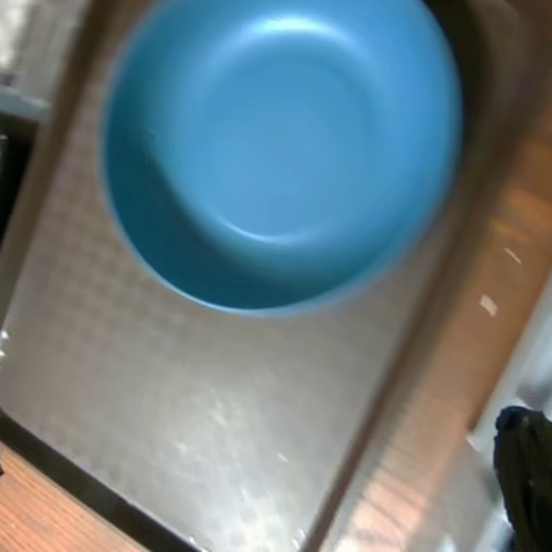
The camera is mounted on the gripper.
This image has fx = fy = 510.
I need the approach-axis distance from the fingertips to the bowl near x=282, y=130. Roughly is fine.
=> 10 in
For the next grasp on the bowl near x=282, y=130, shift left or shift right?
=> right
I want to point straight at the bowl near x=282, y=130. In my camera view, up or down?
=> up
